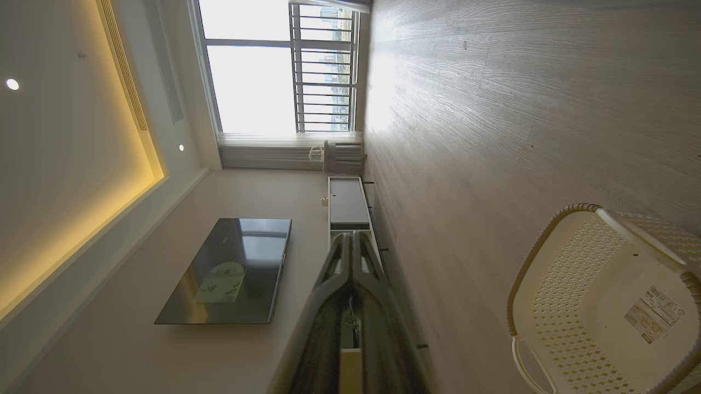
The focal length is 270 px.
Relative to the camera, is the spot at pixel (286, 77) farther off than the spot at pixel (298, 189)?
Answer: yes
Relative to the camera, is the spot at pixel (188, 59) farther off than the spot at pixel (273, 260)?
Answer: yes
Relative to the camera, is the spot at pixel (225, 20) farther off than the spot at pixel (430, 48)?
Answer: yes
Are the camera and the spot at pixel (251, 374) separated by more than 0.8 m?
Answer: yes
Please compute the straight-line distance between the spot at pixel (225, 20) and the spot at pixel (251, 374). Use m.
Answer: 3.82 m or so.
